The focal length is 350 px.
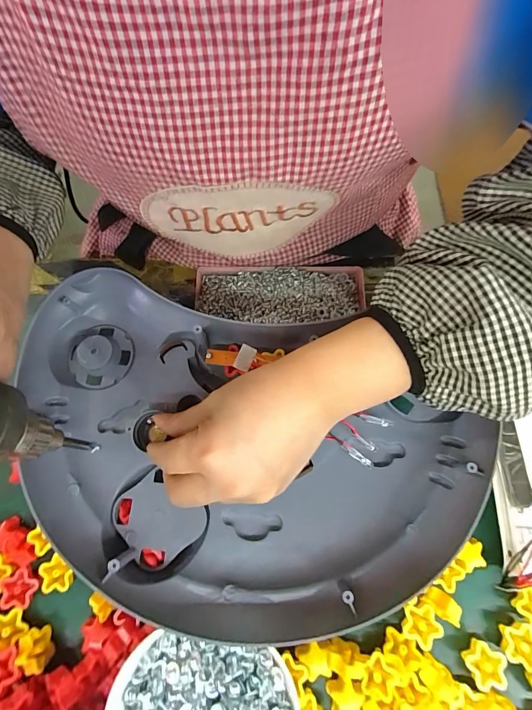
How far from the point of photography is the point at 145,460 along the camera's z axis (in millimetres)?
269

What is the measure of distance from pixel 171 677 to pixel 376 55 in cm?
34.7

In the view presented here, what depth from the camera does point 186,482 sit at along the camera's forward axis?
0.205 m

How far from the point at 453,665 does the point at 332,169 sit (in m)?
0.352

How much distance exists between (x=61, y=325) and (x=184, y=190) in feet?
0.527

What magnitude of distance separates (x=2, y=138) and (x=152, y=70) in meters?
0.165

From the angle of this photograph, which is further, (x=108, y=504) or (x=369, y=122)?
(x=108, y=504)

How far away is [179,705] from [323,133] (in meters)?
0.333

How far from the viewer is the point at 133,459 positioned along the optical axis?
0.269 m

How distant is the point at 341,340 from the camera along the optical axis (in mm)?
208

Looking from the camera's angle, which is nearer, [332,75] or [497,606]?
[332,75]

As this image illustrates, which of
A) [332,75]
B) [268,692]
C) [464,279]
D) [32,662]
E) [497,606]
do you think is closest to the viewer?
[332,75]

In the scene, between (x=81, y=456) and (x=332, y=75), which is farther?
(x=81, y=456)

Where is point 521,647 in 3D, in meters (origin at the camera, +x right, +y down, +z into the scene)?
(0.177, 0.202, 0.267)

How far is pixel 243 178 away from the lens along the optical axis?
0.185 m

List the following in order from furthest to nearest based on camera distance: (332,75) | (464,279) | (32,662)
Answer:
(32,662), (464,279), (332,75)

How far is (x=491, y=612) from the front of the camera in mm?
287

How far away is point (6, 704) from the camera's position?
236 mm

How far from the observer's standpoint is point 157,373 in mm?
281

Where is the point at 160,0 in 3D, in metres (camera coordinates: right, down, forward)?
(-0.041, -0.137, 0.125)

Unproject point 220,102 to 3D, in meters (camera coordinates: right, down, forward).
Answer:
(-0.021, -0.118, 0.156)

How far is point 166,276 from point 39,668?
0.321 meters

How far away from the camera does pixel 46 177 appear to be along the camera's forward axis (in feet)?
0.817
